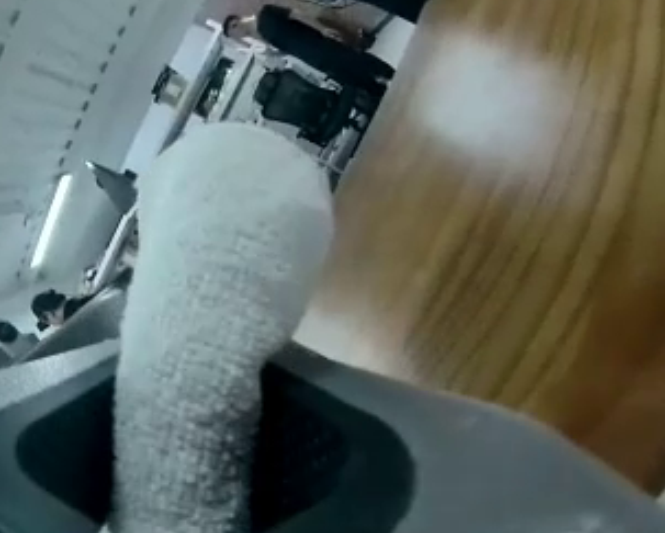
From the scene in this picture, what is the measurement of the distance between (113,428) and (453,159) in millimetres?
360

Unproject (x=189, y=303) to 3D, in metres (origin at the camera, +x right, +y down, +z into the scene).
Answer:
(-0.033, 0.010, 0.076)

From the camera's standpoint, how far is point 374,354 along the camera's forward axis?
32.9 centimetres

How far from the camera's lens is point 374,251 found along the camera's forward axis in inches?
16.67

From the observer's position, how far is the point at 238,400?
0.284 ft

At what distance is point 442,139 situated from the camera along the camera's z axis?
0.383 meters

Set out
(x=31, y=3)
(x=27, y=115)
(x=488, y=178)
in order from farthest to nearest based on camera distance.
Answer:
(x=27, y=115) → (x=31, y=3) → (x=488, y=178)

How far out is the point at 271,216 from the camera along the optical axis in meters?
0.079

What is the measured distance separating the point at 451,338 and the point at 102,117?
4067 mm

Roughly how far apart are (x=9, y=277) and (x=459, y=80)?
15.017 ft

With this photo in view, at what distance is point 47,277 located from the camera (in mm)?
3211

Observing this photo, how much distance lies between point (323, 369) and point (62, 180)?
3.417 m

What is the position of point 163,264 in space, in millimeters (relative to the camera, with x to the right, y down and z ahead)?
(-40, 1, 74)

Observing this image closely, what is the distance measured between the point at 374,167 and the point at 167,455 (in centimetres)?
52.0

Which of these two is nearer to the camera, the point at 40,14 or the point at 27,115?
the point at 40,14

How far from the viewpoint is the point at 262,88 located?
2.629 m

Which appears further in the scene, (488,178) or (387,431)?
(488,178)

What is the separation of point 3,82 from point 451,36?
2726mm

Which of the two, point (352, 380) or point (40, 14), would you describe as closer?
point (352, 380)

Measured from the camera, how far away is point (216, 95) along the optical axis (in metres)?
2.954

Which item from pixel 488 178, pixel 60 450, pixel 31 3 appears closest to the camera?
pixel 60 450

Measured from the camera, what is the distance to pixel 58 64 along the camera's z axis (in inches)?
71.73

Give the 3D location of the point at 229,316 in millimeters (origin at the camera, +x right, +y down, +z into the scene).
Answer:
(-24, 13, 80)
